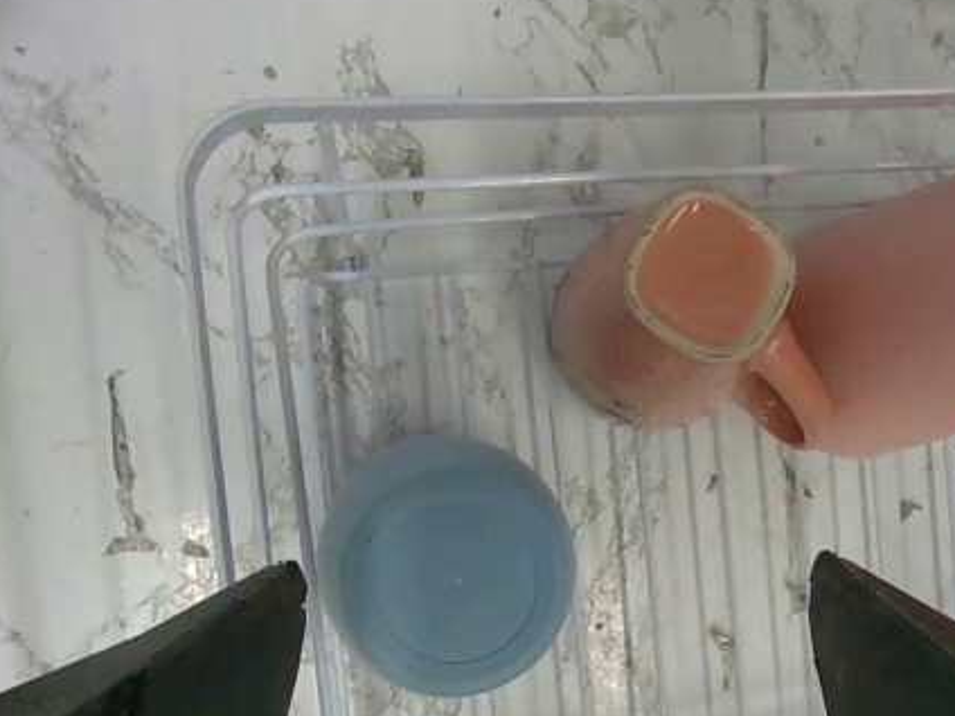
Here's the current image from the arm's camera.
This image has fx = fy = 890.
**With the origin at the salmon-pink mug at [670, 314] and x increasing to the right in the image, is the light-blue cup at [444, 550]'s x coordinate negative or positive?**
negative

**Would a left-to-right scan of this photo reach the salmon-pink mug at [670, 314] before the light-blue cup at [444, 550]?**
no

